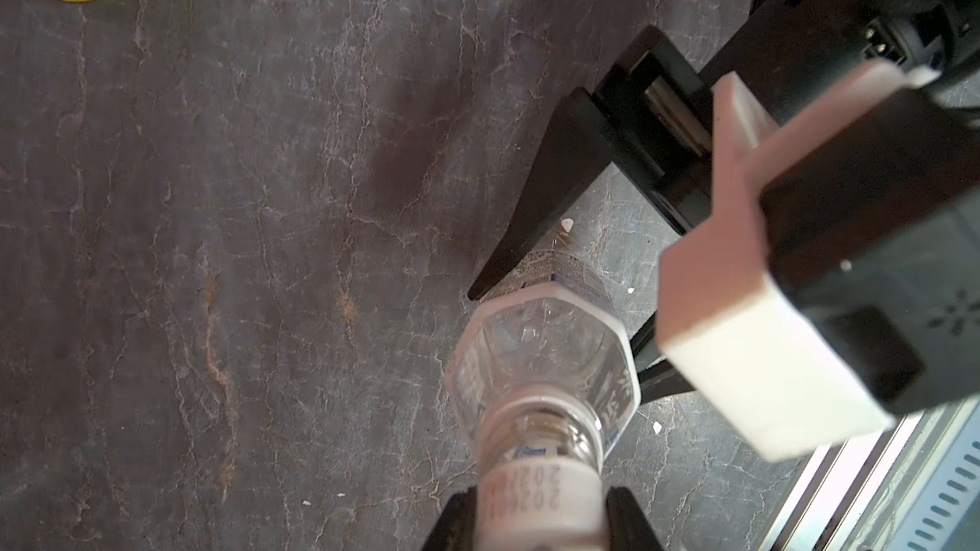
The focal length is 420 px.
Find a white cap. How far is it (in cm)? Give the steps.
Location: (542, 513)
Endpoints: (476, 523), (606, 523)
Apparent size = 606 − 476 = 130 px
Actual size ≈ 2.5 cm
Depth = focal length × actual size ÷ apparent size = 420 × 2.5 ÷ 130 = 8.1 cm
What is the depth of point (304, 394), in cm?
31.8
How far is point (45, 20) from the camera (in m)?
0.276
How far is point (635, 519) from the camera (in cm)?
7.9
